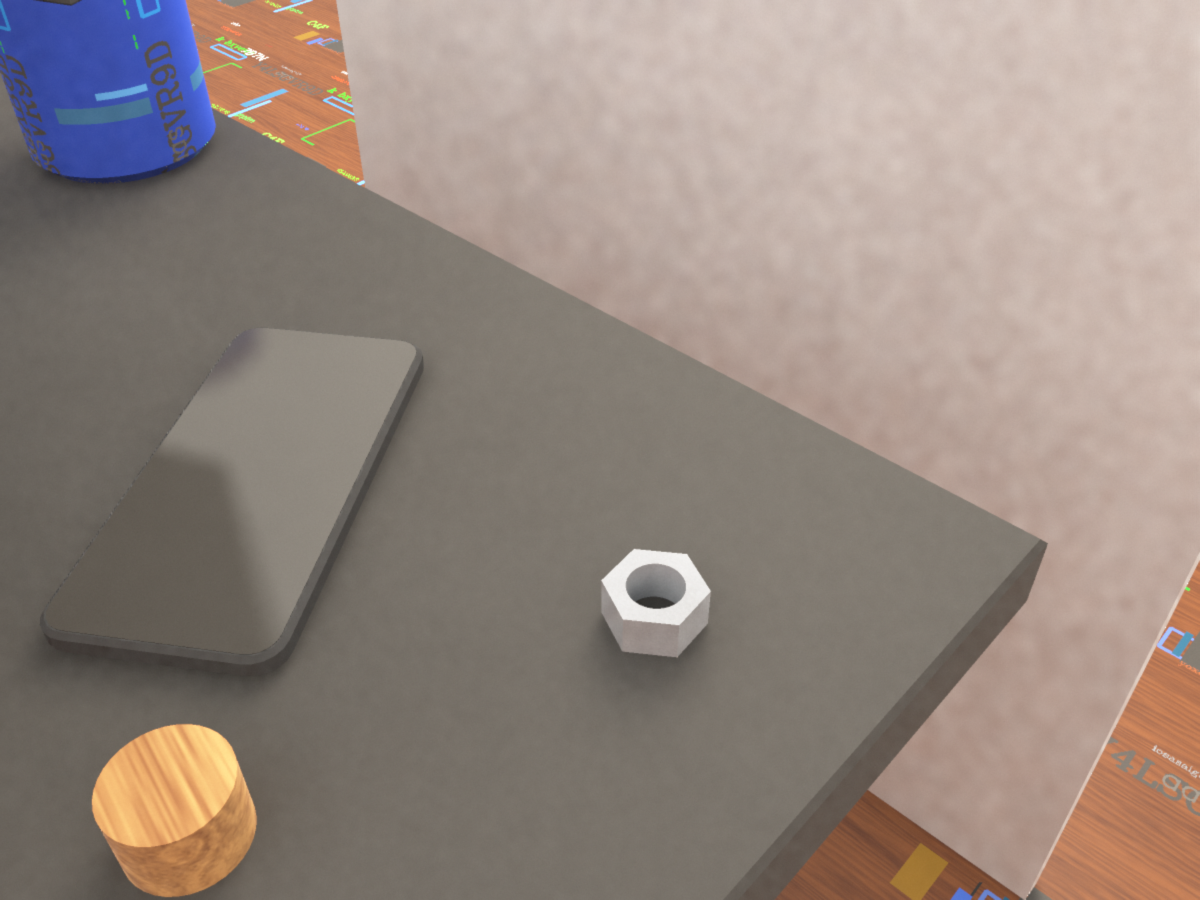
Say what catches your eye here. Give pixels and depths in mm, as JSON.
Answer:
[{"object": "cylinder", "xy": [175, 810], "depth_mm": 244}]

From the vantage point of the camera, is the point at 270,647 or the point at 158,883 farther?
the point at 270,647

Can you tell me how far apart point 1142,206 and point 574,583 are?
400 millimetres

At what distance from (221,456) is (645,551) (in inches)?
5.49

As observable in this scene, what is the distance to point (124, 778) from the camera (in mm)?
250

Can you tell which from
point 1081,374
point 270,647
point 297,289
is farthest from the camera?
point 1081,374

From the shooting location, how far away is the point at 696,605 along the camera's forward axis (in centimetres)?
29.8

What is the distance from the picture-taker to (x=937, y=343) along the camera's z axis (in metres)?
0.69

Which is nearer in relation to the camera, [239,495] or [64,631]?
[64,631]

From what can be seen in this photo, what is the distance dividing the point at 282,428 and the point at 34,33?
0.23 m

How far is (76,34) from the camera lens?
17.92 inches

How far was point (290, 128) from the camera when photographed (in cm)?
195.8

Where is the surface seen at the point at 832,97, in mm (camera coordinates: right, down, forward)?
(135, -205, 654)

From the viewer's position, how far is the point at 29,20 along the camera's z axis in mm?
450

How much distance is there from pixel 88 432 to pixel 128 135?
0.18 metres

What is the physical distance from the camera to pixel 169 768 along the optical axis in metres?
0.25

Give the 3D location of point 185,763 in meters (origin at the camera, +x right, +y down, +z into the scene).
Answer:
(-0.093, 0.071, 0.253)

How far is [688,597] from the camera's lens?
0.30 m
